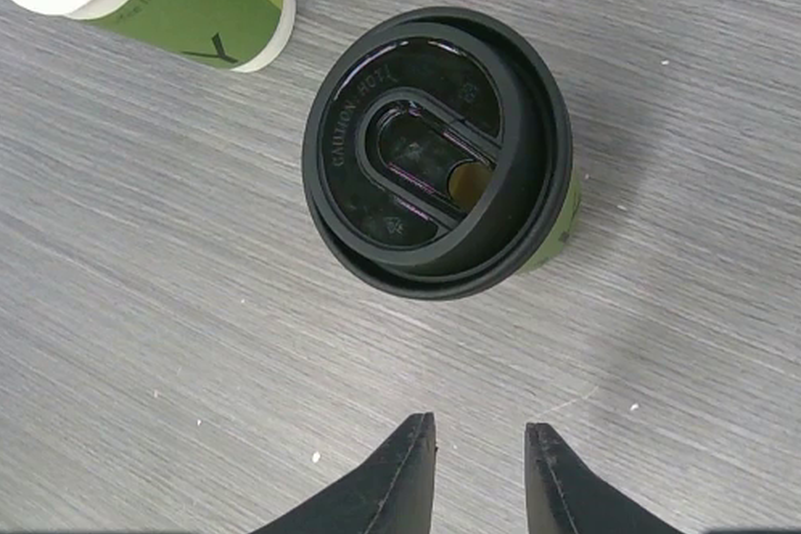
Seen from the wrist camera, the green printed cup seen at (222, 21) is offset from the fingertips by 119 mm left.
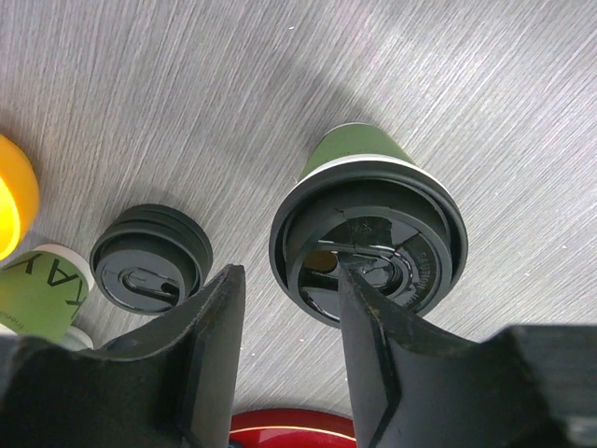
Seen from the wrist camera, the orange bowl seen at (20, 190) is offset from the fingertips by 183 mm left.
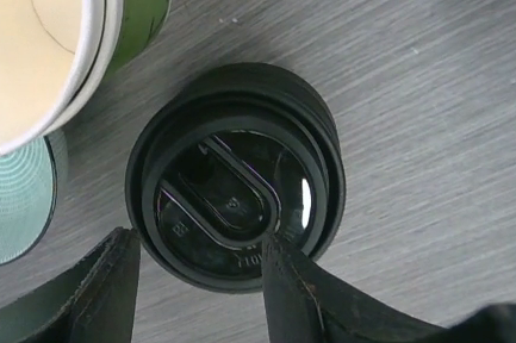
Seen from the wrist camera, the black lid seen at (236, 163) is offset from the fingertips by 14 mm right.
